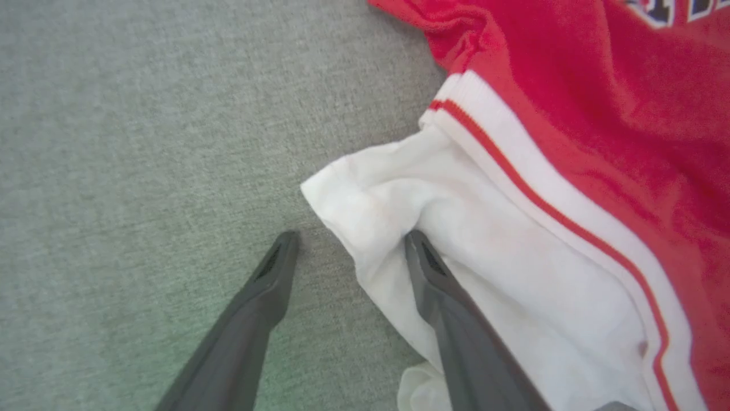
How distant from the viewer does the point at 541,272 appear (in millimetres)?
102

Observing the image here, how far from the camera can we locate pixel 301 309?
9.2cm

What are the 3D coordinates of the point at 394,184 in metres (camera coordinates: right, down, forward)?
(0.011, -0.005, 0.096)

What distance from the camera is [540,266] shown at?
102 millimetres

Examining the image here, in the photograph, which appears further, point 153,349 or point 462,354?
point 153,349

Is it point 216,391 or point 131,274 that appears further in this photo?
point 131,274

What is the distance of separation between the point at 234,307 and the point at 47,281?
0.070m

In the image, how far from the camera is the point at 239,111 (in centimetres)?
9.5

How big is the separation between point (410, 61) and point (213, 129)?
0.073 m

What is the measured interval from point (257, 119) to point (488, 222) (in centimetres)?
8.9

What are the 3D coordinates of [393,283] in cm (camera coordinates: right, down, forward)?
(1.1, 2.9, 9.6)

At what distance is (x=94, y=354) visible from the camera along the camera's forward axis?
8.5cm

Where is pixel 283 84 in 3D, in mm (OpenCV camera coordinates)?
(-27, -39, 97)

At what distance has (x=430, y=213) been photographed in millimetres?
100

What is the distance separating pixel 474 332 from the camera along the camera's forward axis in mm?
64

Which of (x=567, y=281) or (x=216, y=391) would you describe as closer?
(x=216, y=391)

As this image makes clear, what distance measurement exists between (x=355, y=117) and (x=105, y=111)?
0.083 m

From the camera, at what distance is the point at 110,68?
93 mm

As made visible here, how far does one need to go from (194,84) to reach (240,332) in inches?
3.19

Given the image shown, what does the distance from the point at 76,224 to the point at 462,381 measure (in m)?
0.119

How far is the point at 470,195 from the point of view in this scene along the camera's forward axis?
103 millimetres
